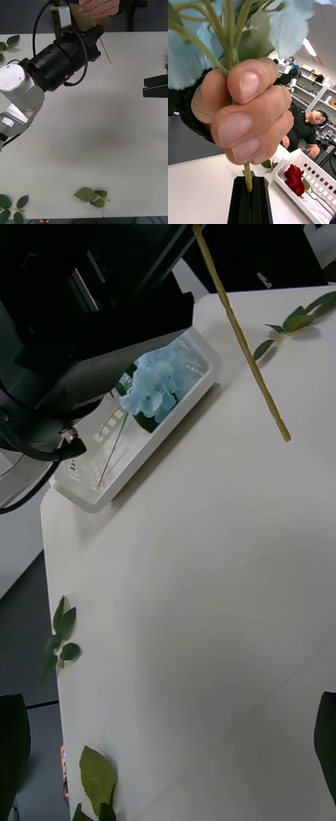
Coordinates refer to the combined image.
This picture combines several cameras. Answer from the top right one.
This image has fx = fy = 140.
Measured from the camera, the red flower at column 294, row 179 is 57.4 centimeters away.
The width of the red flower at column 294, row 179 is 5.6 centimeters.
